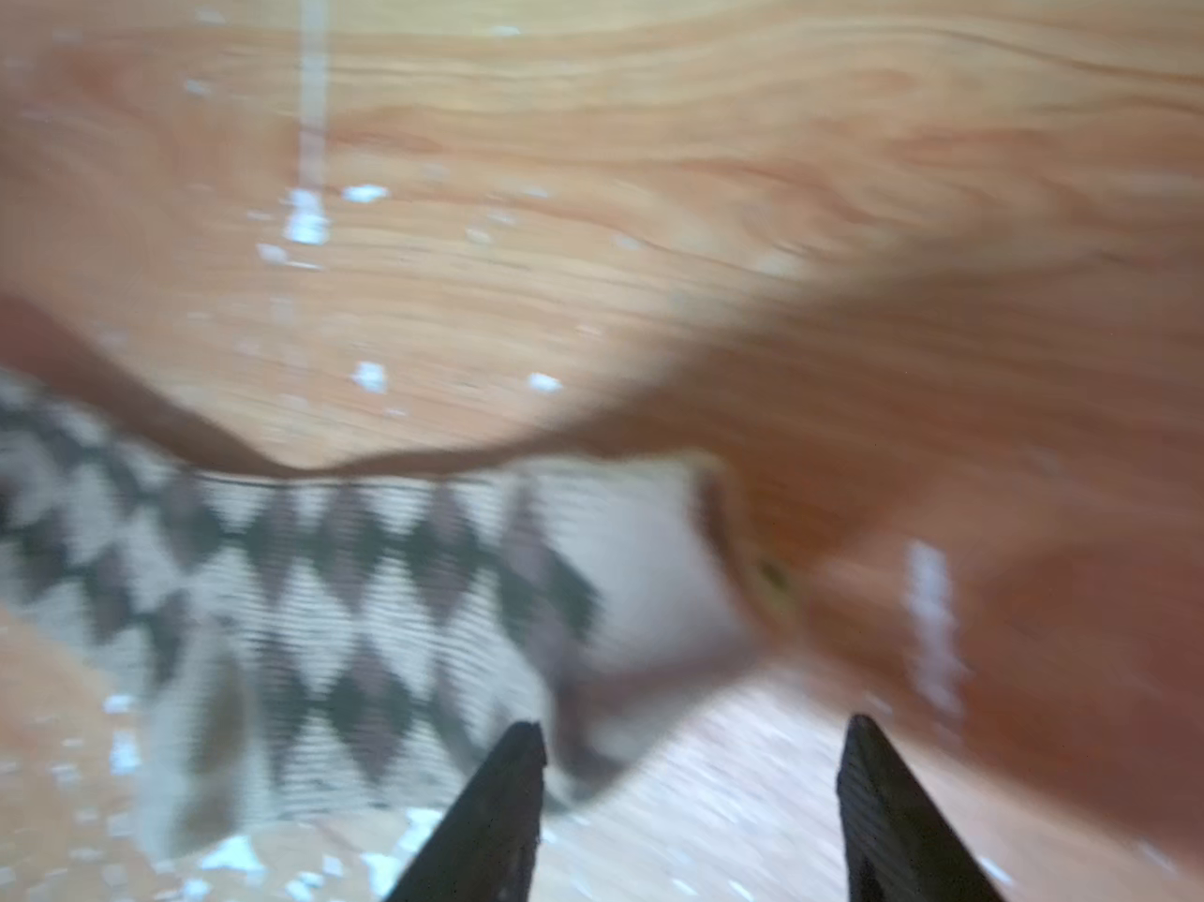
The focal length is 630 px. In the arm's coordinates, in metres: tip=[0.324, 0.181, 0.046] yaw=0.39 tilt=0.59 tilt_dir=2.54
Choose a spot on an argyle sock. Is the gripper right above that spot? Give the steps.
Argyle sock: pixel (334, 628)
Spot straight below the gripper: (752, 675)
Error right in the picture ≈ -0.105 m
Error up in the picture ≈ -0.002 m
Picture right, in the arm's axes = (cos(yaw), sin(yaw)) = (cos(0.39), sin(0.39)) = (0.925, 0.380)
Picture up, in the arm's axes = (-sin(yaw), cos(yaw)) = (-0.380, 0.925)
Move = error right · picture right + error up · picture up = -0.105 · (0.925, 0.380) + (-0.002) · (-0.380, 0.925) = (-0.096, -0.042) m
New position = tip + move = (0.324, 0.181) + (-0.096, -0.042) = (0.228, 0.139) m
Distance to move = √((-0.096)² + (-0.042)²) = 0.105 m
Lined up (within 0.02 m)? 0.105 ≥ 0.02, so no
